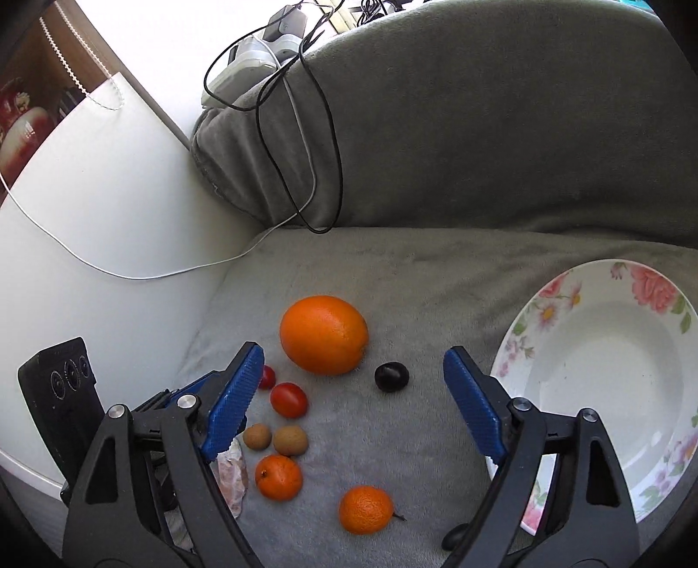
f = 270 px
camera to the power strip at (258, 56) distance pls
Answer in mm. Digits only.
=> 215
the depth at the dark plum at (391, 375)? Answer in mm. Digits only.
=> 180
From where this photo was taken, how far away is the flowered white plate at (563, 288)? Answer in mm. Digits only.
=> 137
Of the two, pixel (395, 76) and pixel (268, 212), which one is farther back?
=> pixel (268, 212)
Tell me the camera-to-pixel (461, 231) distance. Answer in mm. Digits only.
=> 236
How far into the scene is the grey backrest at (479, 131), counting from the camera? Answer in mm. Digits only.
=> 171
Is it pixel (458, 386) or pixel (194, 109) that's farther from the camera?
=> pixel (194, 109)
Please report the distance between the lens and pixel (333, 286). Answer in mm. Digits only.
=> 280
